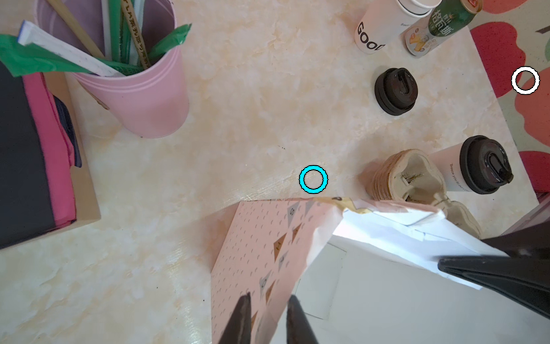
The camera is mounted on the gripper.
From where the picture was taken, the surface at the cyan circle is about 0.399 meters away.
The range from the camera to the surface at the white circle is 0.582 meters.
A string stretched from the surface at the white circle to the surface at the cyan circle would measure 0.626 meters.
